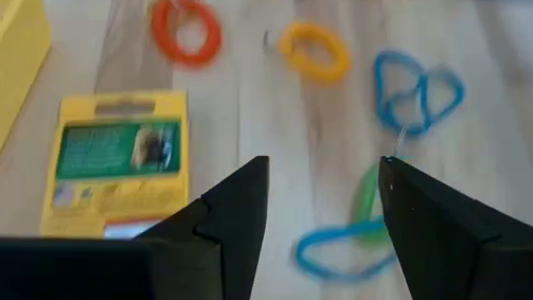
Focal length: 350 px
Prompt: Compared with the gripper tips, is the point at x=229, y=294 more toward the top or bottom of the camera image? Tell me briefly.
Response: The point at x=229, y=294 is closer to the bottom edge than the gripper tips.

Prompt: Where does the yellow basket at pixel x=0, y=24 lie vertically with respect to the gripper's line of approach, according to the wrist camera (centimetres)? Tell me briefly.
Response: Jog 3.7 cm up.

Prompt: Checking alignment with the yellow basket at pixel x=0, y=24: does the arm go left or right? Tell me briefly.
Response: Easy: left.

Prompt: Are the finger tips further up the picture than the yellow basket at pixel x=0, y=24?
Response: No.

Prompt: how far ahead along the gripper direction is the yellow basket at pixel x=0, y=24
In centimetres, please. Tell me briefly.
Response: About 6.7 cm.

